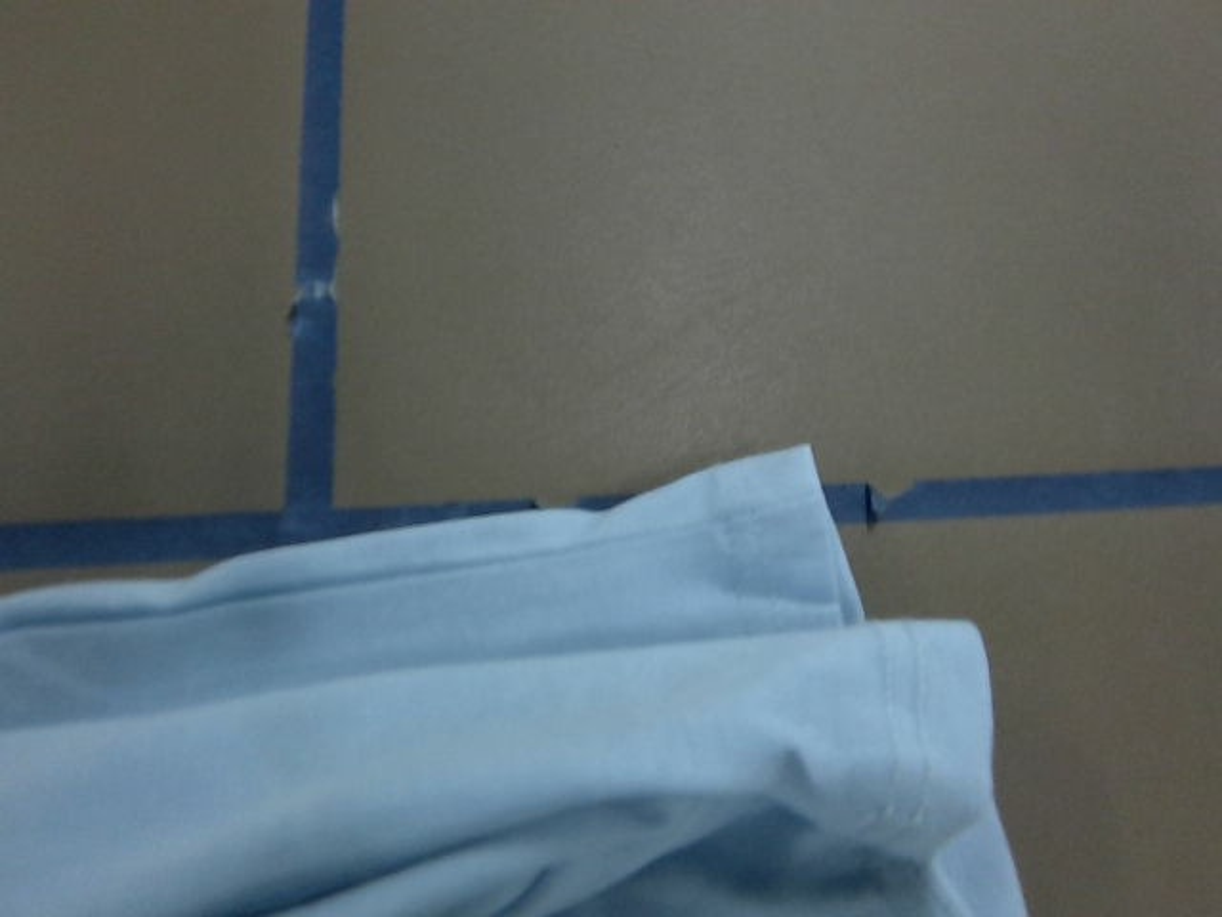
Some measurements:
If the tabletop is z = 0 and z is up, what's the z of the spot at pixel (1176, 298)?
Measured up from the tabletop, the spot at pixel (1176, 298) is at 0.000 metres.

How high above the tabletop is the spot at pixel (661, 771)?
Measured up from the tabletop, the spot at pixel (661, 771) is at 0.015 metres.

